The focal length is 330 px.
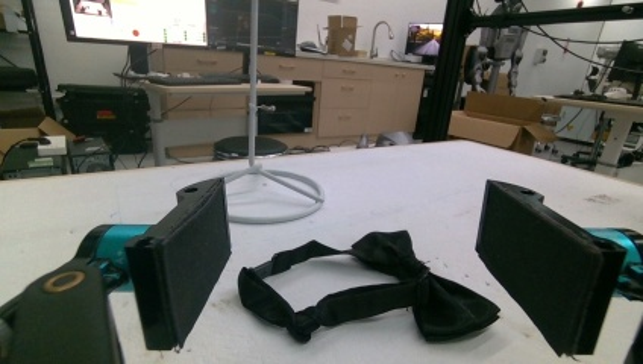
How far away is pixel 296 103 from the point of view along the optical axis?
2.959 meters

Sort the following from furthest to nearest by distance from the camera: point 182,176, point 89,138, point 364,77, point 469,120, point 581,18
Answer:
point 364,77
point 469,120
point 89,138
point 581,18
point 182,176

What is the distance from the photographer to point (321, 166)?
45.7cm

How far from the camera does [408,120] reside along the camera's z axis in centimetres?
389.7

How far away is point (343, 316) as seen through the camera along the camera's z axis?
0.180 meters

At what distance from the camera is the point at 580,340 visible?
67 mm

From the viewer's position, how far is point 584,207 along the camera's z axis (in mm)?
390

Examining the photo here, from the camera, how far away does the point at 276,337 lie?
0.553ft

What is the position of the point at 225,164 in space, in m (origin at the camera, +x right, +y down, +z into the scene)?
(-0.127, -0.023, 0.434)

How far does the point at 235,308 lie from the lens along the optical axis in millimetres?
186

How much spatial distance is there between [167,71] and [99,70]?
758 mm

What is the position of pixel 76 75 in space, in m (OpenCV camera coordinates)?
(-1.874, -0.819, 2.494)

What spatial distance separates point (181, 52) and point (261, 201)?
232.8 centimetres

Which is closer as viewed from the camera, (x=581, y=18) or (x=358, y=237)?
(x=358, y=237)

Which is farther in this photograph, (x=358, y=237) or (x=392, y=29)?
(x=392, y=29)

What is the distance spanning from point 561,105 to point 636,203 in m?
1.842

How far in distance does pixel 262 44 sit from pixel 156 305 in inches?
79.99
